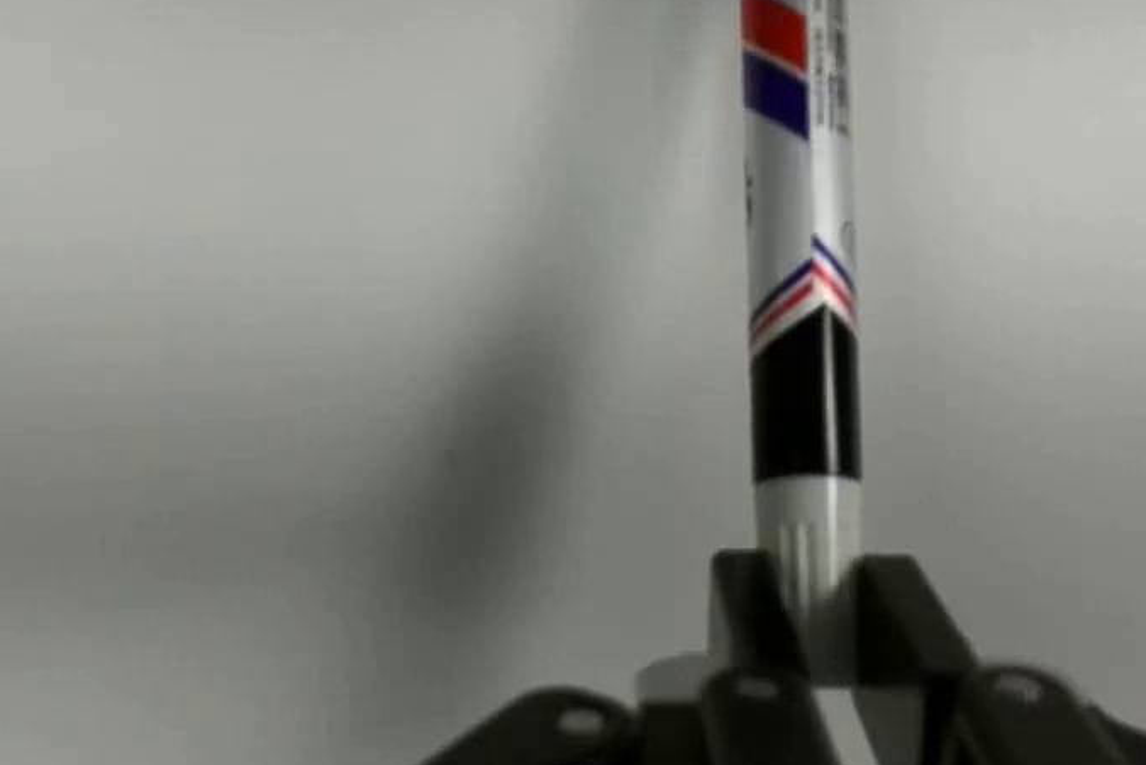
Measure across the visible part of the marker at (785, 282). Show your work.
True size: about 1.4 cm
Opposite edges: (750, 284), (852, 281)
Apparent size = sqrt((852 - 750)^2 + (284 - 281)^2) = 102 px
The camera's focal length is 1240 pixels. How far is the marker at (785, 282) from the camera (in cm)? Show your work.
Distance = focal length * true size / apparent size = 1240 * 1.4 / 102 = 17.0 cm
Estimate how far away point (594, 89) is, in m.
0.213
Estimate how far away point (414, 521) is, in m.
0.230
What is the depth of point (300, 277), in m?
0.221
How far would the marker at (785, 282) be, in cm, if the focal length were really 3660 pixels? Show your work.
Distance = focal length * true size / apparent size = 3660 * 1.4 / 102 = 50.2 cm
